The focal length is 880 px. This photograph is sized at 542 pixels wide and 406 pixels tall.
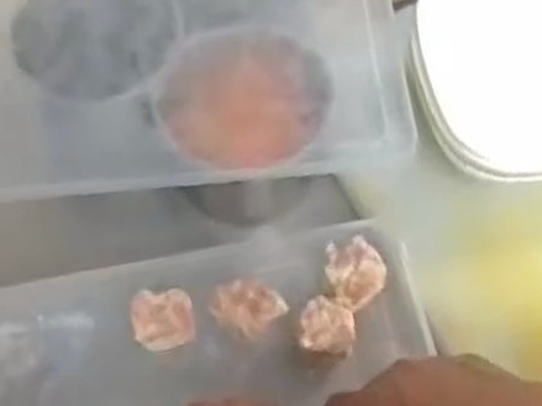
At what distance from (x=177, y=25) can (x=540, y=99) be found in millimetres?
255

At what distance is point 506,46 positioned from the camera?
23.98 inches

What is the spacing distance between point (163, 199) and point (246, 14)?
0.722ft

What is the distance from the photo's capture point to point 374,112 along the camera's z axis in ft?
1.895

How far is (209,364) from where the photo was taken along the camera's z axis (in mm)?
582

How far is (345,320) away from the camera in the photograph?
0.559 metres

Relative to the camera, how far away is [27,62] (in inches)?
23.45

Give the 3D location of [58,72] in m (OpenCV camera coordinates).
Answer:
(-0.146, -0.090, 0.596)

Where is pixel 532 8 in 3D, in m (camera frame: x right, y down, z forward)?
(0.179, -0.134, 0.614)

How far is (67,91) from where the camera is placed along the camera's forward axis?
1.943 ft

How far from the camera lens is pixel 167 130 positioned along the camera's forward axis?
573mm

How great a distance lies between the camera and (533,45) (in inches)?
24.15

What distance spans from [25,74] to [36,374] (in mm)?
203

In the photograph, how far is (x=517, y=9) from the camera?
61.1 centimetres

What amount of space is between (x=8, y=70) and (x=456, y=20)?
1.001ft

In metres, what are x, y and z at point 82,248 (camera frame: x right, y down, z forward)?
(-0.166, 0.040, 0.758)

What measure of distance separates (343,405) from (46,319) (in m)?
0.215
